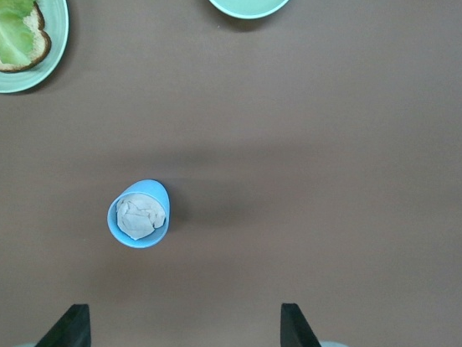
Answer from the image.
| the bright sky-blue plastic cup at (149, 188) side-to-side offset | left: 2.7 inches |
| fingertips to the mint-green bowl at (242, 0) | 16.1 inches |
| fingertip plane to the bright sky-blue plastic cup at (149, 188) | 11.3 inches |
